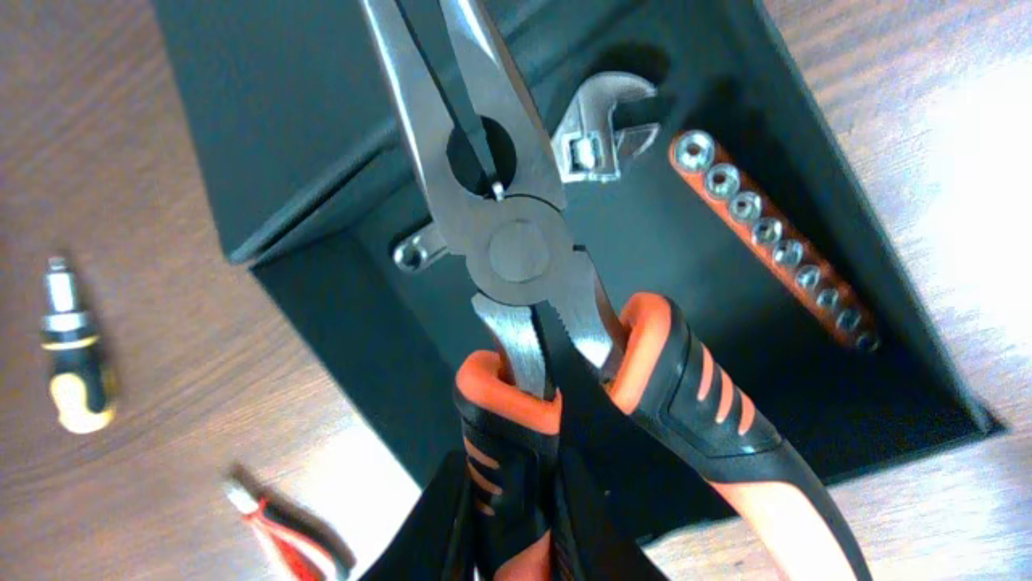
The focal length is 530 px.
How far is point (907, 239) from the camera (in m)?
0.217
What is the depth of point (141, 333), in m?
0.337
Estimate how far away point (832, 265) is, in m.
0.223
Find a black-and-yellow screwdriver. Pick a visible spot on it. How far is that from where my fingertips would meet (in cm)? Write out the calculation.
Where the fingertips would meet: at (511, 477), depth ≈ 9.5 cm
Black-and-yellow screwdriver: at (81, 376), depth ≈ 33.4 cm
Ahead = object depth - fingertip depth = 33.4 - 9.5 = 23.9 cm
Right of the fingertips ≈ -28.0 cm
Down from the fingertips ≈ 2.1 cm
Total distance = √(ahead² + right² + down²) = √(23.9² + (-28.0)² + 2.1²) = 36.9 cm
